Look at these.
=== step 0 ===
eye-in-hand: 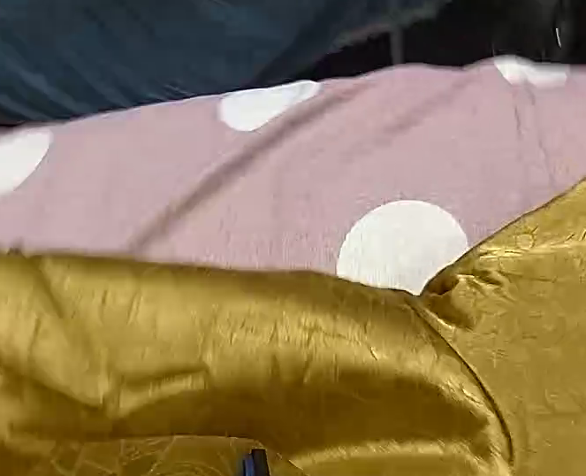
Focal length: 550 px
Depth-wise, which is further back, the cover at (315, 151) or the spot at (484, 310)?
the cover at (315, 151)

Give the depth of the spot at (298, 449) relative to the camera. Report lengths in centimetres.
approx. 16cm

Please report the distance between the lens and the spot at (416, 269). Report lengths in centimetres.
approx. 26cm

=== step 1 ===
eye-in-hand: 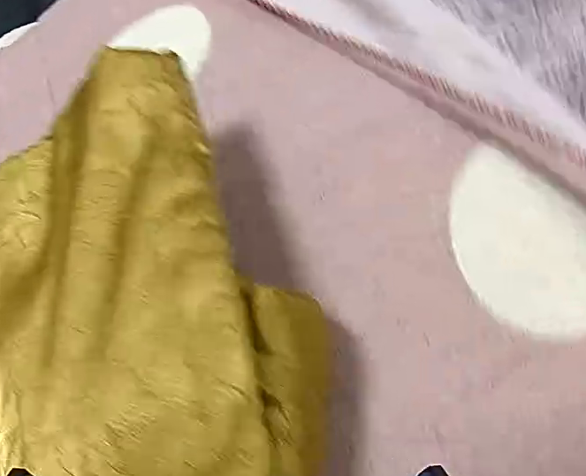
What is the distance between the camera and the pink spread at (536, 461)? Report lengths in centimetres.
approx. 14cm

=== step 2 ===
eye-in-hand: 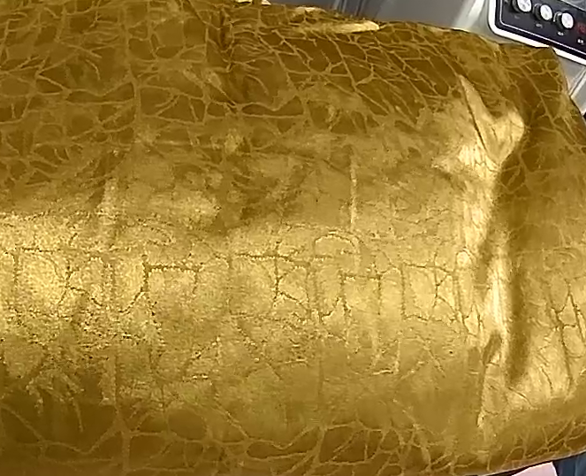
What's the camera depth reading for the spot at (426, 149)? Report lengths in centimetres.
approx. 26cm

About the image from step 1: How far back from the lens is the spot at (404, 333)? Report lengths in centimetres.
approx. 17cm

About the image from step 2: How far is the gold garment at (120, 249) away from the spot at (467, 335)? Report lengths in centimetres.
approx. 15cm

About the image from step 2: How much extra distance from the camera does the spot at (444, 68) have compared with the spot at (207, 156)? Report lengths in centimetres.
approx. 9cm

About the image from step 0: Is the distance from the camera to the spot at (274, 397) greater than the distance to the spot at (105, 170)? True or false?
false

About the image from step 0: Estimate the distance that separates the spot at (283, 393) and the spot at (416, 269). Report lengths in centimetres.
approx. 12cm

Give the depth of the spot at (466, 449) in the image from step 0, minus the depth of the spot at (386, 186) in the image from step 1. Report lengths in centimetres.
-3cm

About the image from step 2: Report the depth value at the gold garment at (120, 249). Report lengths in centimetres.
approx. 18cm

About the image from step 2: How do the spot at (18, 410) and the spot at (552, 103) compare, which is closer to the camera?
the spot at (18, 410)

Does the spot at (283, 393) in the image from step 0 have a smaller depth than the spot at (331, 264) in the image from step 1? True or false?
true

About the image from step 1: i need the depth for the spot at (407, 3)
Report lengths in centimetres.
approx. 21cm

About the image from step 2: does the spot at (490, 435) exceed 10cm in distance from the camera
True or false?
true

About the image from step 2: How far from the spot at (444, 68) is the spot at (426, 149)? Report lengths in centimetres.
approx. 8cm

